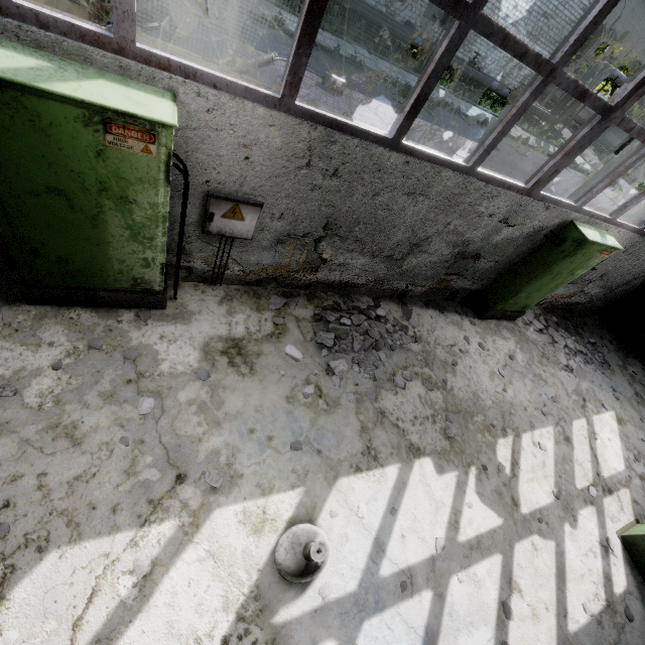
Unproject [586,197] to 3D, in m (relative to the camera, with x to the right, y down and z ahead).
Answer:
(4.44, -2.12, 5.44)

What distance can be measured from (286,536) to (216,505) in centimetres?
81

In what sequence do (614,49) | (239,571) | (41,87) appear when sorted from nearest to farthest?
(41,87), (239,571), (614,49)

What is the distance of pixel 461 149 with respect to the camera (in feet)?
48.1

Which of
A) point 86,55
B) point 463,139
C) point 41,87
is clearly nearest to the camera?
point 41,87

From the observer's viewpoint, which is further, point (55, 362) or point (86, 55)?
point (55, 362)

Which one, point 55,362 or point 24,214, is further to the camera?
point 55,362

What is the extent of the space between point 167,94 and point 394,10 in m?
27.6

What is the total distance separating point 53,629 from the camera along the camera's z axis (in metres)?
2.49

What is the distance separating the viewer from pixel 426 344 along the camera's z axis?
241 inches

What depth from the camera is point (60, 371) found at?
11.3 ft

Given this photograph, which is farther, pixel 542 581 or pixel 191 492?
pixel 542 581

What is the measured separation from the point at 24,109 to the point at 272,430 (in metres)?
3.63

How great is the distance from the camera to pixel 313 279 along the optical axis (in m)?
5.40

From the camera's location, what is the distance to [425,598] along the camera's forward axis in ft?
12.1

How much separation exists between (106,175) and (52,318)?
2.01 meters

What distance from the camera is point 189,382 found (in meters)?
3.94

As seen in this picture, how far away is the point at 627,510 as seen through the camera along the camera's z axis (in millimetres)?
5887

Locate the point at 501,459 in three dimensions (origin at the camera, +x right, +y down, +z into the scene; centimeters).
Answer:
(295, 225, 532)

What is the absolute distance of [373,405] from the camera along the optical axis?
191 inches

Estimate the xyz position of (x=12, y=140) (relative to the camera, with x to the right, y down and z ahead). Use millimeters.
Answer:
(-2241, -1315, 2332)

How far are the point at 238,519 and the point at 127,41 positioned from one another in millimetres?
4307

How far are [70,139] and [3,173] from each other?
0.63 m
